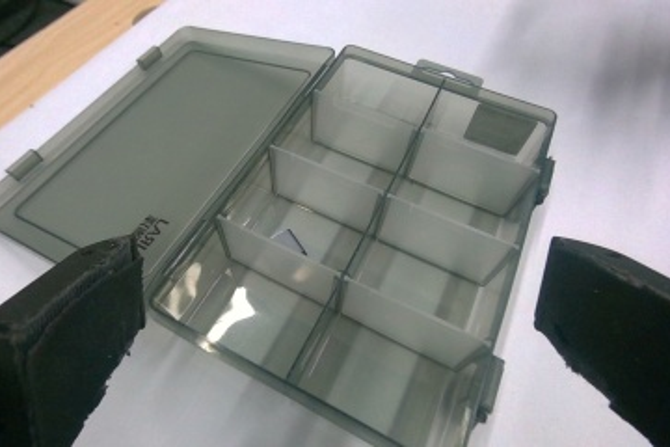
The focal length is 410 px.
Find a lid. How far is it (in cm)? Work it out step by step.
Location: (159, 159)
Endpoints: (44, 256), (262, 37)
Apparent span = √((262 − 44)² + (256 − 37)²) = 309 px
Actual span ≈ 20.1 cm
Depth = focal length × actual span / apparent span = 410 × 20.1 / 309 = 26.7 cm
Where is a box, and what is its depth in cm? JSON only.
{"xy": [466, 308], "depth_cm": 20.6}
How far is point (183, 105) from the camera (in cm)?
28.0
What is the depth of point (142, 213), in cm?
23.4
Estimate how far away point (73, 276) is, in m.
0.067
